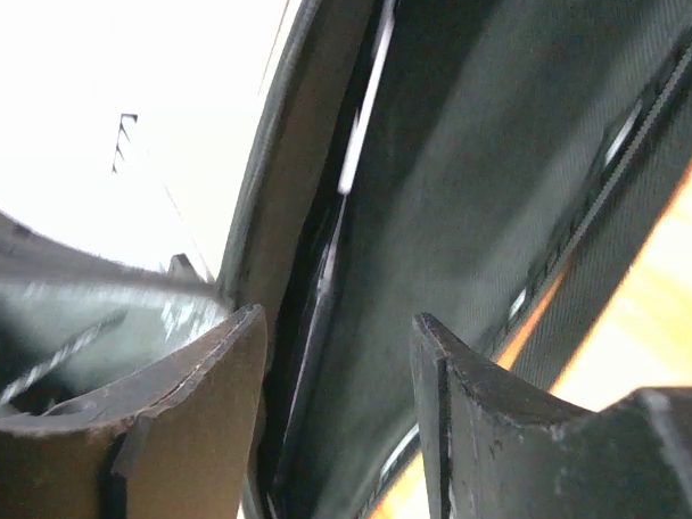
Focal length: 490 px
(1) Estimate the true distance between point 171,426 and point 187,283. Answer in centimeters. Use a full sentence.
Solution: The estimated distance from point 187,283 to point 171,426 is 10.0 cm.
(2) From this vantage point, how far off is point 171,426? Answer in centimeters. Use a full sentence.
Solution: The z-distance from the camera to point 171,426 is 7.5 cm.
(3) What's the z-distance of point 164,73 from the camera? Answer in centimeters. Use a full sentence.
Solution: From the lens, point 164,73 is about 45.7 cm away.
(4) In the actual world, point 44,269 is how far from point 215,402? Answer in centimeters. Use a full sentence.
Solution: In the real scene, point 44,269 and point 215,402 are separated by 10.1 cm, point to point.
